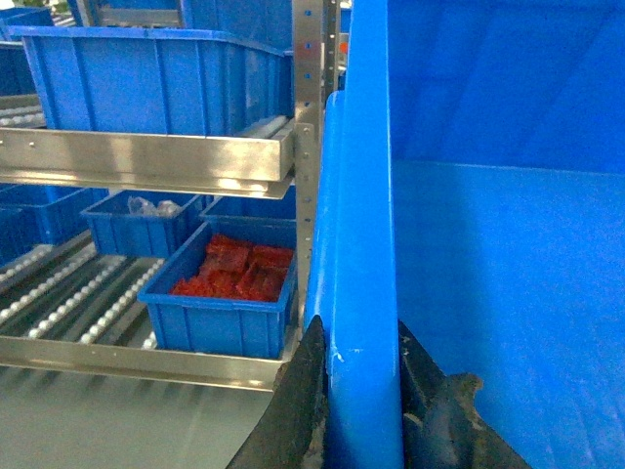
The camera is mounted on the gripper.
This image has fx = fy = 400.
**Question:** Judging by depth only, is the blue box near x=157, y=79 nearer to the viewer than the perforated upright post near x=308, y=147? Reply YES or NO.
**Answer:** YES

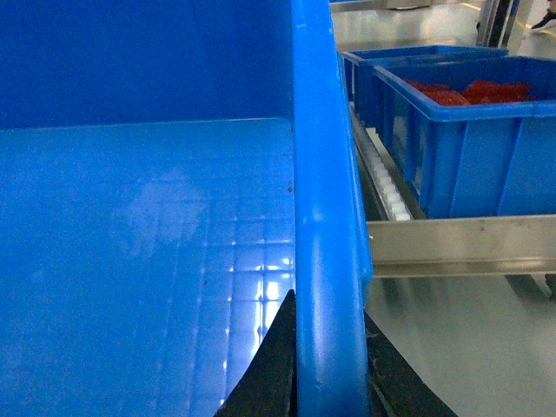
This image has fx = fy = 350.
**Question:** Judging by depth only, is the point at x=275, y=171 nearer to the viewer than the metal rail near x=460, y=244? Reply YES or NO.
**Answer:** YES

